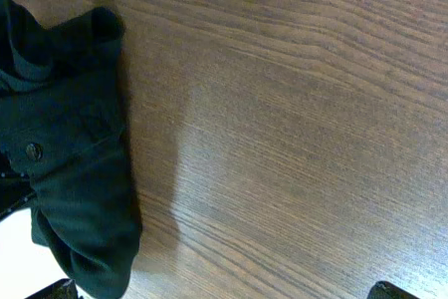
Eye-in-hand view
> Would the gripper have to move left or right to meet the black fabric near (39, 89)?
Looks like left.
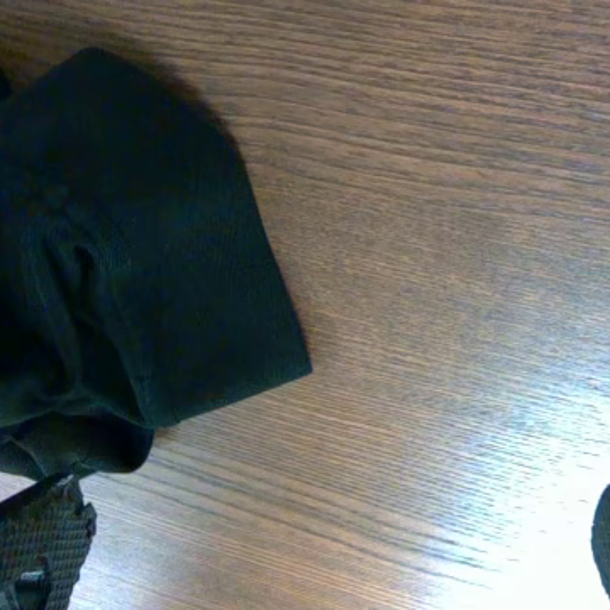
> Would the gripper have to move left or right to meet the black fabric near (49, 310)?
Looks like left.
